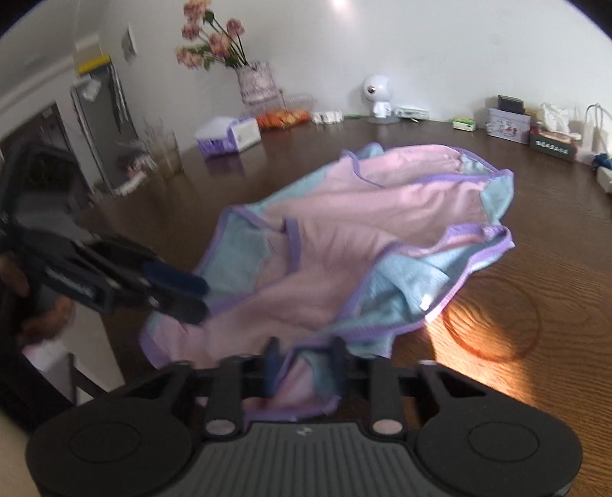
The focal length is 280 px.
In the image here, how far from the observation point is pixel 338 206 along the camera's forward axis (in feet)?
0.967

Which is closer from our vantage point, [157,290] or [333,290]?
[157,290]

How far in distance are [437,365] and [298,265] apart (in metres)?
0.164

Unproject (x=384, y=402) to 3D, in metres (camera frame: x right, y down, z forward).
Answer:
(0.020, 0.032, 0.067)

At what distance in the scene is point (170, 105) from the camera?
1584 mm

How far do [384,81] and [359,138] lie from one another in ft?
0.665

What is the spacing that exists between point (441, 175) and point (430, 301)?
0.633 ft

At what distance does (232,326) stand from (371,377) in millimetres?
138

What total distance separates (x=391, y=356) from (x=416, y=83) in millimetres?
717

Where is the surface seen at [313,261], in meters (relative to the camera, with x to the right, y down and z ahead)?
(0.004, -0.013, 0.235)

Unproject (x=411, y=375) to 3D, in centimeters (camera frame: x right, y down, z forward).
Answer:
(3.4, 3.2, 8.5)

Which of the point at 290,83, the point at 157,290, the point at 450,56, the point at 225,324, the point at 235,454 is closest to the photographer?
the point at 235,454

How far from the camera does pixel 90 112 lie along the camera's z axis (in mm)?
1999

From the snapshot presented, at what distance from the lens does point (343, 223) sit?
0.260 metres

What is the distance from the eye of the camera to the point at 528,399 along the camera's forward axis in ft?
0.380

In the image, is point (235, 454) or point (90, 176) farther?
point (90, 176)

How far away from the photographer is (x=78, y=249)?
0.478 feet

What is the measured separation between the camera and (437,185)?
11.42 inches

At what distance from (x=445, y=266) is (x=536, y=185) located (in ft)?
0.848

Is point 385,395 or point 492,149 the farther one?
point 492,149

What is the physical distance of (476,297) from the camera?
0.181m

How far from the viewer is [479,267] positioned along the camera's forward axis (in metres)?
0.197

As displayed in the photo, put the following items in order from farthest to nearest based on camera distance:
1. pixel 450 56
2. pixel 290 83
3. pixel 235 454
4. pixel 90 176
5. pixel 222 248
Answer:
pixel 90 176
pixel 290 83
pixel 450 56
pixel 222 248
pixel 235 454
